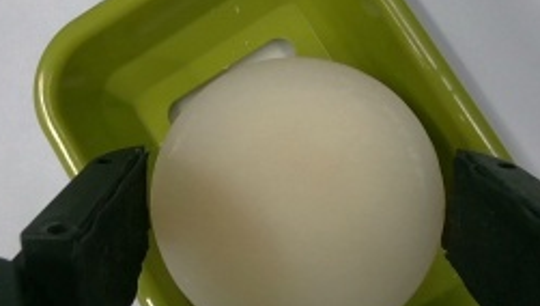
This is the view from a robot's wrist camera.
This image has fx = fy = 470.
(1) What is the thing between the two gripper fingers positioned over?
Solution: A green tray
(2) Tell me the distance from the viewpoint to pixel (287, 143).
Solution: 3.1 inches
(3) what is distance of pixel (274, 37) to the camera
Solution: 5.4 inches
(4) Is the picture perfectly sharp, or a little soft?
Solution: A little soft
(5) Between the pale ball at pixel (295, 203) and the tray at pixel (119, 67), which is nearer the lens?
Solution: the pale ball
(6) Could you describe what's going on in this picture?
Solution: Two black gripper fingers are on either side of a large, smooth, cream-coloured round object. Behind it is a green tray with rounded corners, resting on a plain pale surface.
